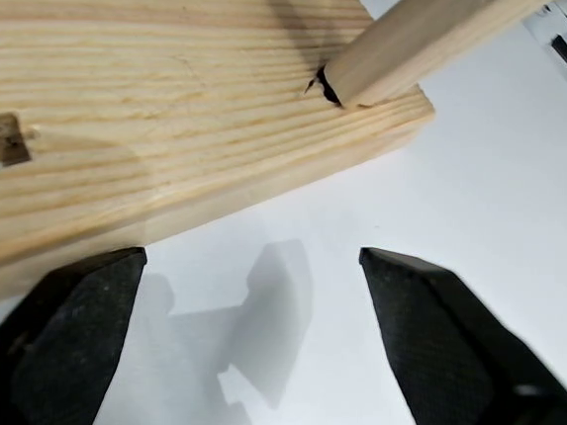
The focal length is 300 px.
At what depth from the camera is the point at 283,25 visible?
0.475 ft

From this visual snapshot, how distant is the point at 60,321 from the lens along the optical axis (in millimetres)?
56

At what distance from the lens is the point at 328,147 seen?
12.7cm

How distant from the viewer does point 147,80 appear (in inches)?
3.92

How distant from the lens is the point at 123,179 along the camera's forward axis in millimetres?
83

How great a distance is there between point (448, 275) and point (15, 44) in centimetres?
13.1

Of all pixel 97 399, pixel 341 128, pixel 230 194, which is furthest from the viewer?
pixel 341 128

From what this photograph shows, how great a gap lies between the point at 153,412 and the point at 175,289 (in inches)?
1.48

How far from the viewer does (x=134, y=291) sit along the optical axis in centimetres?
8.8

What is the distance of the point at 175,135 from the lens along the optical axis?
0.10 m

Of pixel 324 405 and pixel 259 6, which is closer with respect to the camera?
pixel 324 405

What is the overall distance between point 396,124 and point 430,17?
0.05 meters

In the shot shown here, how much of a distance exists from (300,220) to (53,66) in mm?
101

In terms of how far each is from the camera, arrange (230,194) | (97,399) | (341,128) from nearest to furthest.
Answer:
(97,399) < (230,194) < (341,128)

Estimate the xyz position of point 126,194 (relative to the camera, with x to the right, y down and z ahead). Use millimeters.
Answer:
(-44, -5, 81)

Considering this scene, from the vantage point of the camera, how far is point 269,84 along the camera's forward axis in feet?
0.41

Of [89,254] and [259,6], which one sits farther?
[259,6]

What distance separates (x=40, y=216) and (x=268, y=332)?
0.265 feet

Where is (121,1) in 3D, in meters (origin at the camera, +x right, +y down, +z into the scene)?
(-0.057, -0.074, 0.108)

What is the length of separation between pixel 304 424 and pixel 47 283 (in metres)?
0.09

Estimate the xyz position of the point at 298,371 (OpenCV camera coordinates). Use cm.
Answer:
(0.6, 6.0, 10.9)

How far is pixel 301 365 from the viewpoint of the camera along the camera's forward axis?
111 mm

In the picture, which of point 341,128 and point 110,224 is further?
point 341,128
